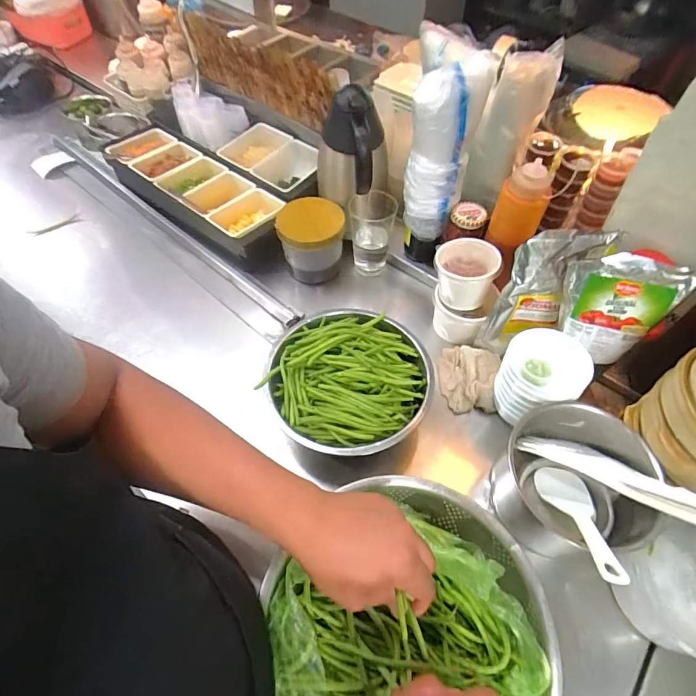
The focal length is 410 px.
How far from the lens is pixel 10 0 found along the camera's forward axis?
1.25 meters

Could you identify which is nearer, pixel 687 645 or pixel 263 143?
pixel 687 645

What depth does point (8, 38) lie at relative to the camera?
1.25 metres

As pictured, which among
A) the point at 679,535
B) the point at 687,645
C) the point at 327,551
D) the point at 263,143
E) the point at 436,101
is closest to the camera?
the point at 327,551

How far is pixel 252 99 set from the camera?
0.91 metres

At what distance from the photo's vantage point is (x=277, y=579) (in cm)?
45.5

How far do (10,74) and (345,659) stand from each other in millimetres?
1626

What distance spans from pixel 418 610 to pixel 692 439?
0.36m

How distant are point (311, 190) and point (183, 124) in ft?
1.15

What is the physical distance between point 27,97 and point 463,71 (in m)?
1.28

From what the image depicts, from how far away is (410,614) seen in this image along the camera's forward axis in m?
0.39

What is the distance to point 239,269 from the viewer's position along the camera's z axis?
81.6 cm

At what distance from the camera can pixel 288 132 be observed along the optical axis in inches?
35.98

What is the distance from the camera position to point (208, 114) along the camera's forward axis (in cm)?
89.7

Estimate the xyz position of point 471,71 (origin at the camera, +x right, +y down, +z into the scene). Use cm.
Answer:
(16.5, -37.0, 55.5)

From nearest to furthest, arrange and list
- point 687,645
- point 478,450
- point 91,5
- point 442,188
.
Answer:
1. point 687,645
2. point 442,188
3. point 478,450
4. point 91,5

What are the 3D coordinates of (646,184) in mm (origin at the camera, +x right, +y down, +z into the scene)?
(403, -221, 559)

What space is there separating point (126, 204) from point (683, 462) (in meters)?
1.10

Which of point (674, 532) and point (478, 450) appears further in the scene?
point (478, 450)

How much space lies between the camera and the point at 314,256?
0.75 m

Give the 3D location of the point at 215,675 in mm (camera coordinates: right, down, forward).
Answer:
(-85, 210, 265)

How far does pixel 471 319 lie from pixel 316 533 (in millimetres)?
441

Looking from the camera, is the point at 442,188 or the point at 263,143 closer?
the point at 442,188
